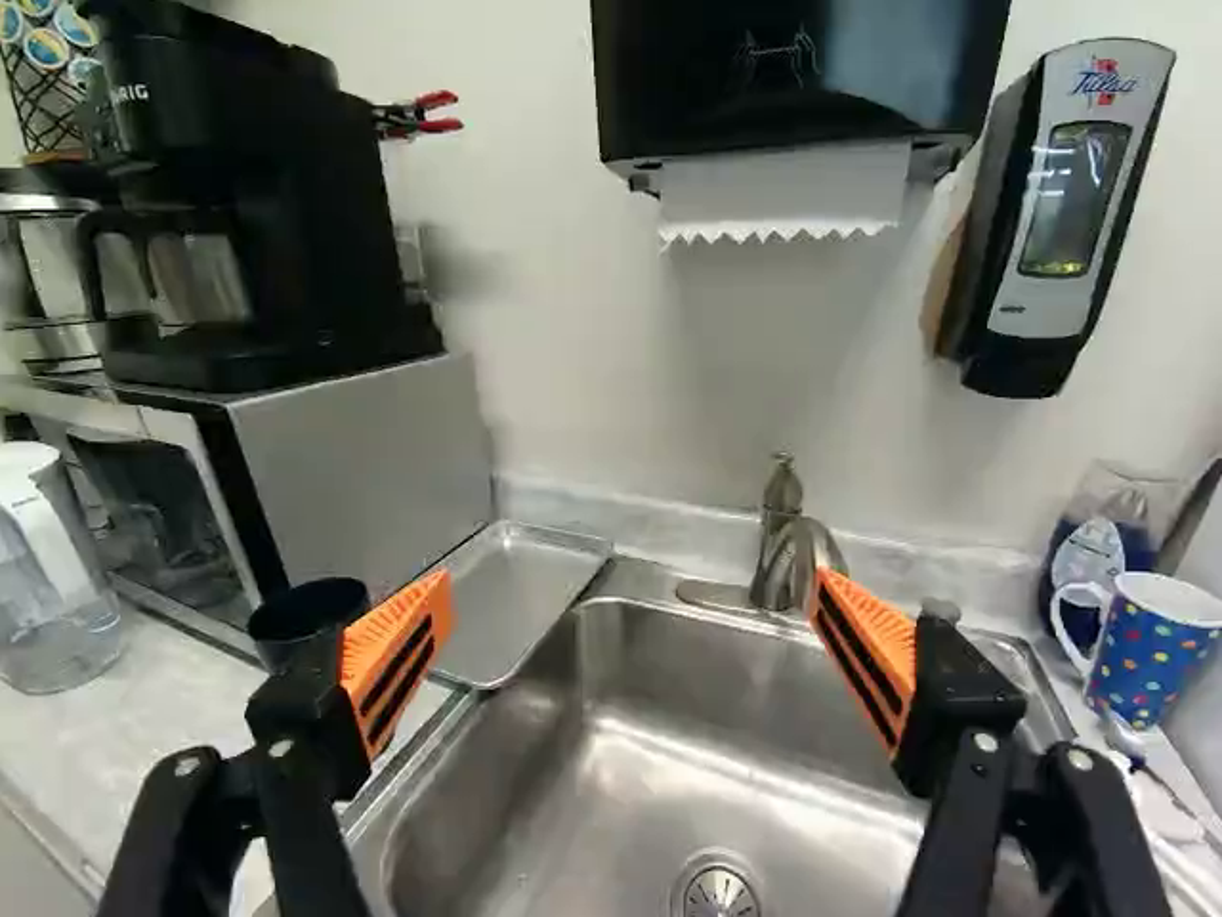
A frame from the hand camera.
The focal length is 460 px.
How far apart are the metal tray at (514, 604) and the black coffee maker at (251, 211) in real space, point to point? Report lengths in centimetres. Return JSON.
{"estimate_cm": 55.1}
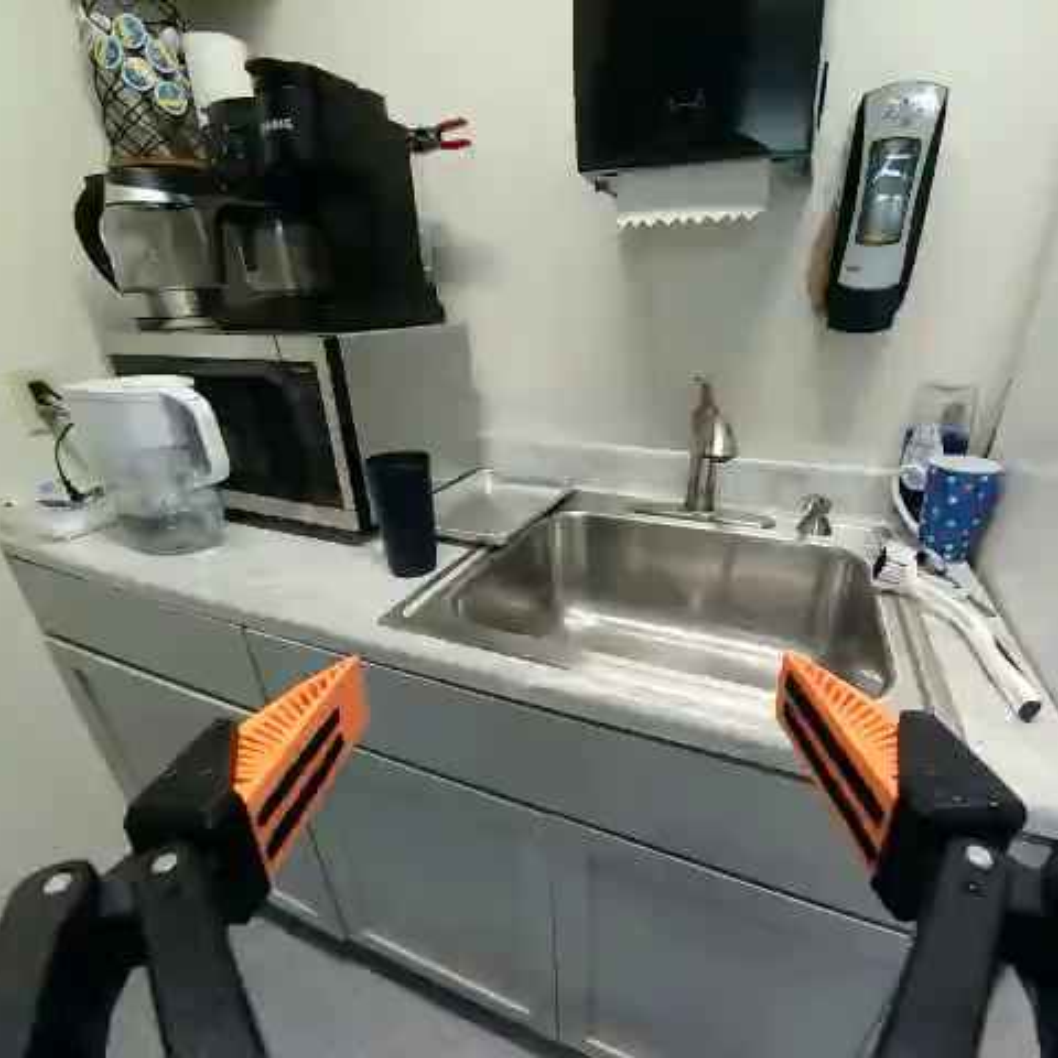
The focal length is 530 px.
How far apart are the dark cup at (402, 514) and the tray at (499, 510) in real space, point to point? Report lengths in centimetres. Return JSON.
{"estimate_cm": 28.7}
